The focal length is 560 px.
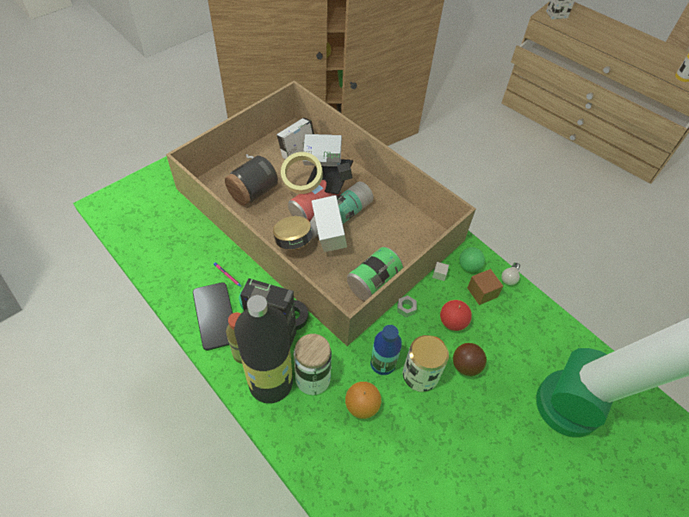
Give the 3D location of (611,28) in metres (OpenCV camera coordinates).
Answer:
(1.162, -0.997, 2.425)

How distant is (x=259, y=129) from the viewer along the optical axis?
147.6 cm

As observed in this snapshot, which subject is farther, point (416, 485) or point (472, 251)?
point (472, 251)

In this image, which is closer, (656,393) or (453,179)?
(656,393)

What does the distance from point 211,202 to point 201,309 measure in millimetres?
245

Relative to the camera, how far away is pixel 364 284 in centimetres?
117.0

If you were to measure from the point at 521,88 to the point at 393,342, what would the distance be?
6.797 ft

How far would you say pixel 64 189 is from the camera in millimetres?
2400

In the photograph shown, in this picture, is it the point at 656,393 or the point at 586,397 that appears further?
the point at 656,393

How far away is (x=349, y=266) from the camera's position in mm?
1277

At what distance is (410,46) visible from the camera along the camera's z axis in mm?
2220

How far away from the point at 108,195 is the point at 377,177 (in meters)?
0.672

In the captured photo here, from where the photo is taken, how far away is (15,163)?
247.7 centimetres

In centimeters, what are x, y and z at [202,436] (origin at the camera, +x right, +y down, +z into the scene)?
(-46.4, 58.2, 182.6)

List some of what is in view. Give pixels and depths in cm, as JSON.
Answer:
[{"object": "cube", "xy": [485, 287], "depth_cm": 120.4}, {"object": "can", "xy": [293, 233], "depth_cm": 121.6}, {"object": "jar", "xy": [251, 180], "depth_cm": 131.1}, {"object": "bulb", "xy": [512, 274], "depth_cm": 124.1}]

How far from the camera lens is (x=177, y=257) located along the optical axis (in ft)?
4.187

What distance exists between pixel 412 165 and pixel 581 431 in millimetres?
665

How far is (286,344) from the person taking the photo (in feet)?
3.083
